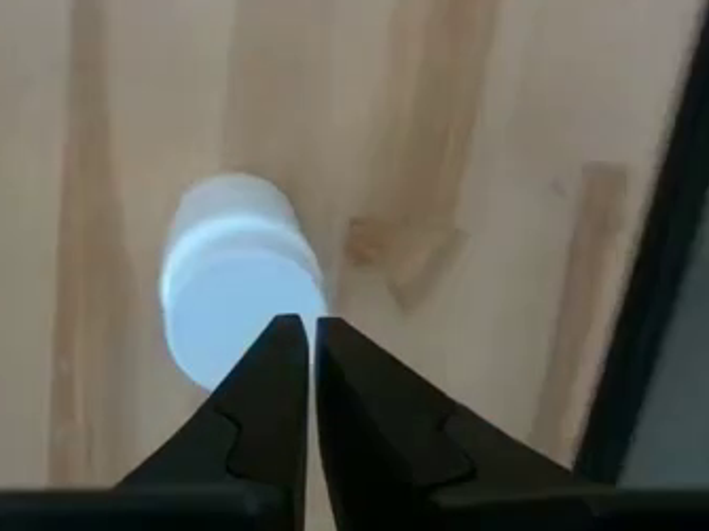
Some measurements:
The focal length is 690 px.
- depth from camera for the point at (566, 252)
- About 25 cm
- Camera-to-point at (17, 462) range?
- About 24 cm
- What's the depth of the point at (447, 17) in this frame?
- About 22 cm
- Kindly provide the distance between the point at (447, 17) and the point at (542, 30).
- About 3 cm
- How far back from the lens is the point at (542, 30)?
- About 23 cm
